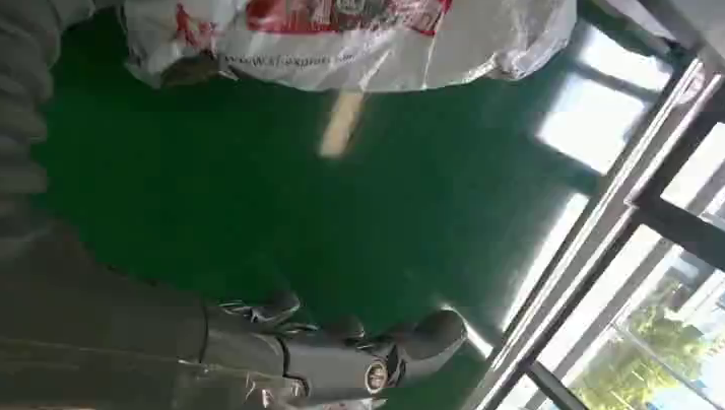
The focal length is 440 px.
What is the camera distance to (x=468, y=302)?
0.659 metres

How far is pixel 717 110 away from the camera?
2.121 m

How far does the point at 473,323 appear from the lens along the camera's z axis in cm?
69.3

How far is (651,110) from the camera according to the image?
0.627 metres
